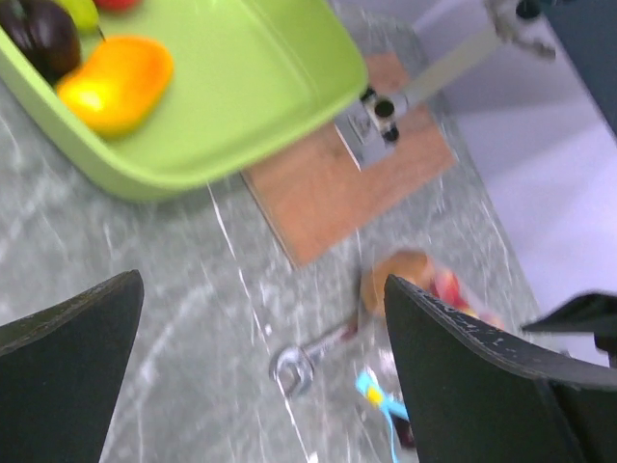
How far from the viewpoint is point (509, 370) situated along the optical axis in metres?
0.071

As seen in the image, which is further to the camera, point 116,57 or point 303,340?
point 303,340

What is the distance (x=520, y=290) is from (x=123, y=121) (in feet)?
2.331

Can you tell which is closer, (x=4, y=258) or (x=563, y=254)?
(x=4, y=258)

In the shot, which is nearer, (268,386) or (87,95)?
(87,95)

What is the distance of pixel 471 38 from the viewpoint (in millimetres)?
478

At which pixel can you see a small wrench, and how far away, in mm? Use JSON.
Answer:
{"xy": [296, 367], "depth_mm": 397}

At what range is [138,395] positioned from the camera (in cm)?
30.1

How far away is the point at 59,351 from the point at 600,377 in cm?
10.2

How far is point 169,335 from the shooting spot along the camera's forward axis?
33.1 centimetres

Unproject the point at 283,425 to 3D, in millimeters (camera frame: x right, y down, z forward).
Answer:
(-23, 175, 371)

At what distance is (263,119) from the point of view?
464mm

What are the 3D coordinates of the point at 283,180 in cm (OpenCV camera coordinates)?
(-2.8, -5.5, 45.7)

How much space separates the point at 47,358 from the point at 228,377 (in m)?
0.286

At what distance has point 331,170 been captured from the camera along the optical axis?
20.24 inches

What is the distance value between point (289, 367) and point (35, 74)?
1.016 ft

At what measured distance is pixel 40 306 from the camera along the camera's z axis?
0.912 ft

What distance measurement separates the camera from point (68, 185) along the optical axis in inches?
12.52
